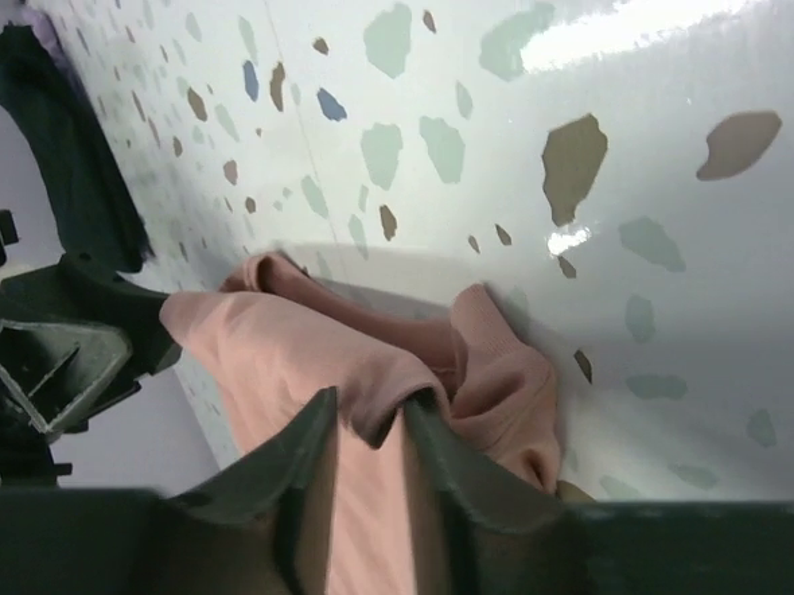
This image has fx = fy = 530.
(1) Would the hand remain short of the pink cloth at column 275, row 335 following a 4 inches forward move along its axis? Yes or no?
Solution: No
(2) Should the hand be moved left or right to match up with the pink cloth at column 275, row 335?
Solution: left
